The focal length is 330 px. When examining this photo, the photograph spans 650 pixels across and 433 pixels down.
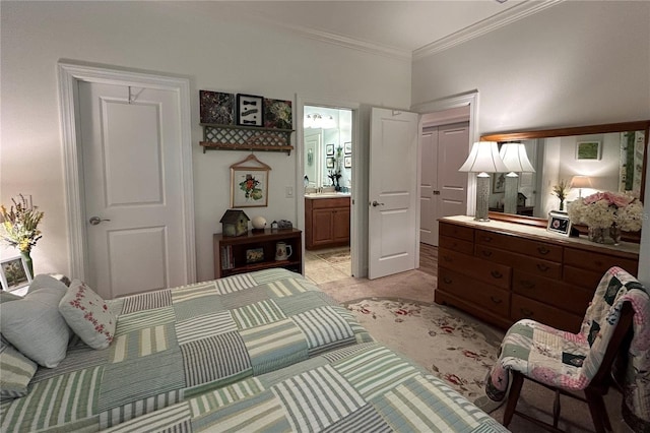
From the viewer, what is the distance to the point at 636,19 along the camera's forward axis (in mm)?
2318

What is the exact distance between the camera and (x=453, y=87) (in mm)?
3635

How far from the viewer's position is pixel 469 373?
7.11 ft

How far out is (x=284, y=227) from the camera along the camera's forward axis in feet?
11.3

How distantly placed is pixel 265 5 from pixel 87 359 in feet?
9.72

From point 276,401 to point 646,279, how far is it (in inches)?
61.4

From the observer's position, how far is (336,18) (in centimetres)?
315

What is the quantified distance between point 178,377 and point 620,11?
3570 millimetres

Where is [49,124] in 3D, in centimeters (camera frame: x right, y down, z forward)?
(-210, -70, 250)

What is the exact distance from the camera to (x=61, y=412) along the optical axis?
102 cm

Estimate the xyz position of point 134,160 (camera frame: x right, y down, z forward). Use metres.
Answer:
(-1.66, -0.49, 2.86)

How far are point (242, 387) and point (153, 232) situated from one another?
229 cm

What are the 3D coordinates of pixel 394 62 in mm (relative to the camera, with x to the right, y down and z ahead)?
(853, -1887, 4027)

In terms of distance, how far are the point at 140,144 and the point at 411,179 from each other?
10.00 feet

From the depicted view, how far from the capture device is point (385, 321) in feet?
9.50

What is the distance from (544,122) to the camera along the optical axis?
2863mm

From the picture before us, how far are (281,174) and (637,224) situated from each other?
9.40 ft

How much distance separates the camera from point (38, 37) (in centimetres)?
243

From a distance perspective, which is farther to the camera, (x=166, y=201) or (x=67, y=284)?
(x=166, y=201)

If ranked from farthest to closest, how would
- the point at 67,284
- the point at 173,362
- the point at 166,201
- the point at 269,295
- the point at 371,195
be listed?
the point at 371,195 → the point at 166,201 → the point at 67,284 → the point at 269,295 → the point at 173,362

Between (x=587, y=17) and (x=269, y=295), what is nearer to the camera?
(x=269, y=295)

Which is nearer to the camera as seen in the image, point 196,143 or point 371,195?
point 196,143

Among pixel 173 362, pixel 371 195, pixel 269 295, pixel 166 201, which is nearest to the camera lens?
pixel 173 362
